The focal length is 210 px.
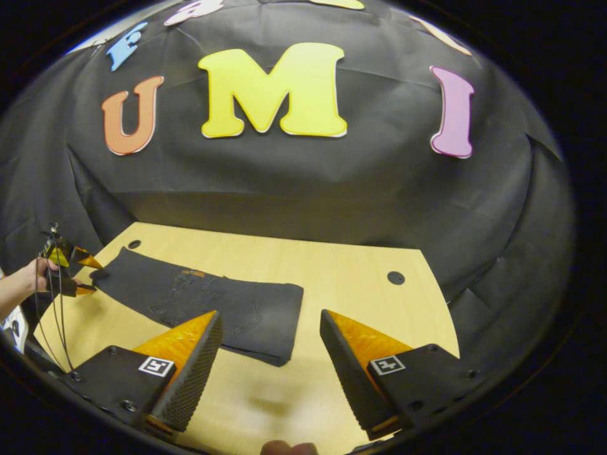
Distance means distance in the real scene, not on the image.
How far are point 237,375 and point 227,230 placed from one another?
0.500 metres

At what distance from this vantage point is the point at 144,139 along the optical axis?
0.428 meters

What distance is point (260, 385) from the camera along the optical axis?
0.793ft

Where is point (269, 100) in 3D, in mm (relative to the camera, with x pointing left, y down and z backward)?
(62, -328, -371)

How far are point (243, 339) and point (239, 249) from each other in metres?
0.326

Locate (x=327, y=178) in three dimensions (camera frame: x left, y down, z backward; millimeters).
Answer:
(-61, -132, -471)

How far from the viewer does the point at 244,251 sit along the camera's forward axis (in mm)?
577

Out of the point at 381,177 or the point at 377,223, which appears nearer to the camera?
the point at 381,177

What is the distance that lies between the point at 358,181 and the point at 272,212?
251mm

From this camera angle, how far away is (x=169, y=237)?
0.608 m

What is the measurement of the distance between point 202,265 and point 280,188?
319mm

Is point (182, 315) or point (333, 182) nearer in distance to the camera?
point (182, 315)

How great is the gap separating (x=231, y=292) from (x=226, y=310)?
0.174 feet

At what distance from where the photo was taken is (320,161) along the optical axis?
0.449 meters

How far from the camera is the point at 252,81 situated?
0.344 meters

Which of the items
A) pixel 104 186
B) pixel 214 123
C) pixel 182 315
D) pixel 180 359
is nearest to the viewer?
pixel 180 359

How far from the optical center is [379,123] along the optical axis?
383 millimetres

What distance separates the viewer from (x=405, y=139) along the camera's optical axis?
394mm

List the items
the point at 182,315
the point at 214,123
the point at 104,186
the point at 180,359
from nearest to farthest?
the point at 180,359
the point at 182,315
the point at 214,123
the point at 104,186

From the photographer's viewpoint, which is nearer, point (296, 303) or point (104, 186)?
point (296, 303)

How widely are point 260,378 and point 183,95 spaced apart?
0.757 meters

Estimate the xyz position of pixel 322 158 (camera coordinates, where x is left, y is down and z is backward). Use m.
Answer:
(-0.047, -0.180, -0.444)

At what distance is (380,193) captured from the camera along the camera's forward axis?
1.611ft
